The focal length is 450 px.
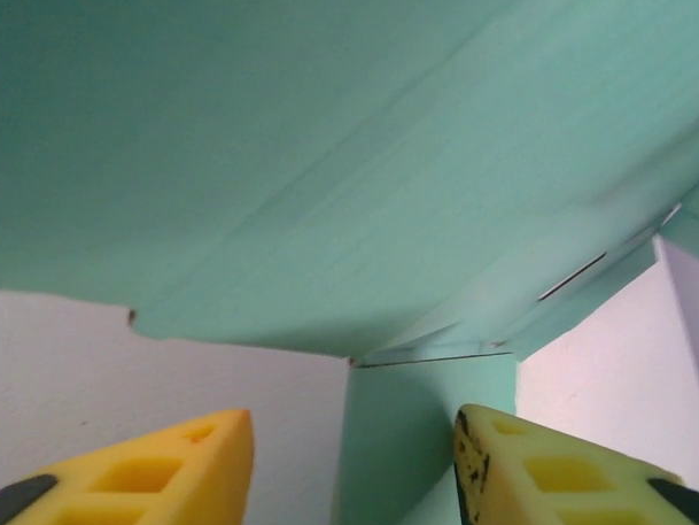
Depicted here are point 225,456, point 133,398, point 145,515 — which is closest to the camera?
point 145,515

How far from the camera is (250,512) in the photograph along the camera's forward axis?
14.3 centimetres

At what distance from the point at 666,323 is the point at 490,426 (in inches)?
24.04

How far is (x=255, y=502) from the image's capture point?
0.475 feet

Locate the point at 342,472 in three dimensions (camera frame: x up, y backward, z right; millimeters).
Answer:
(-41, -87, -1)

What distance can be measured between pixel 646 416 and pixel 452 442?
1.410 feet

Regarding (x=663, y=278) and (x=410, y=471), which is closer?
(x=410, y=471)

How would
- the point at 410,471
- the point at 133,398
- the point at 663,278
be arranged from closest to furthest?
the point at 410,471, the point at 133,398, the point at 663,278

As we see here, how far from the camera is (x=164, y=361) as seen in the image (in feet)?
0.442

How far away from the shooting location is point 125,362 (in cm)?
12.7

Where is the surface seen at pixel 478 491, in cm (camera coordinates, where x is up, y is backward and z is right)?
(-4.0, -7.8, 2.2)

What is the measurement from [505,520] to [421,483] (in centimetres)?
3.9

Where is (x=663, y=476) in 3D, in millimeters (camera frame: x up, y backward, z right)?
(-31, -64, 45)

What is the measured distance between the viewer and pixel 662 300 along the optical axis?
0.572 meters

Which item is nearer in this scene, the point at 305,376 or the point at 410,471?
the point at 410,471

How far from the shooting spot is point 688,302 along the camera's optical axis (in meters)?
0.629

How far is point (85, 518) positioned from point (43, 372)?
0.069 metres

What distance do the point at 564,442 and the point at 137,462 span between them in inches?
2.74

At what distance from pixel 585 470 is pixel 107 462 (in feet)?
0.245

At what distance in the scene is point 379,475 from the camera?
95 mm

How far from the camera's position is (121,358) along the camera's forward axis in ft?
0.415

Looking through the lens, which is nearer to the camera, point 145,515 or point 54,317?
point 145,515

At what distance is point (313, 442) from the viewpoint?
0.165 meters
